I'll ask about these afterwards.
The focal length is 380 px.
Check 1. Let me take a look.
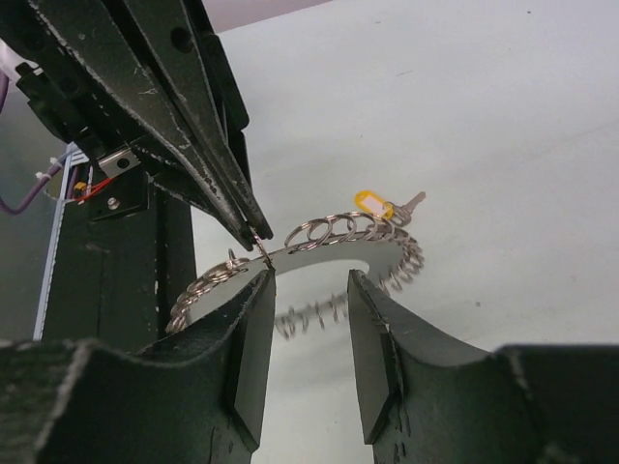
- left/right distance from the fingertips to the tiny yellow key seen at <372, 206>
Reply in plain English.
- About 6.3 centimetres to the right.
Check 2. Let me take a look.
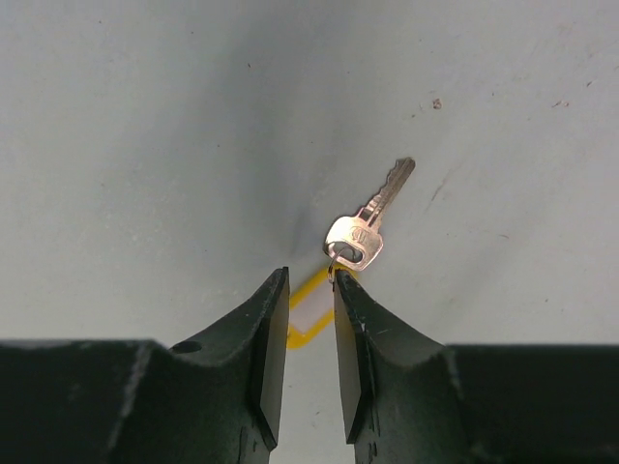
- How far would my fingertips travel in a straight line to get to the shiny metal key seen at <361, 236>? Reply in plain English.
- Distance is 3.1 centimetres.
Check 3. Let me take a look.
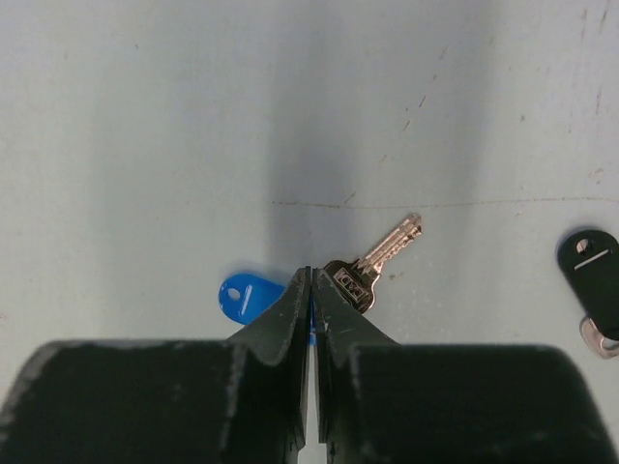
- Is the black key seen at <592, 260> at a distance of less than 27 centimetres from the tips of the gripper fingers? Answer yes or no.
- yes
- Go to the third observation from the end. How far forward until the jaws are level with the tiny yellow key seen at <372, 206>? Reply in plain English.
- About 19.2 centimetres, forward only.
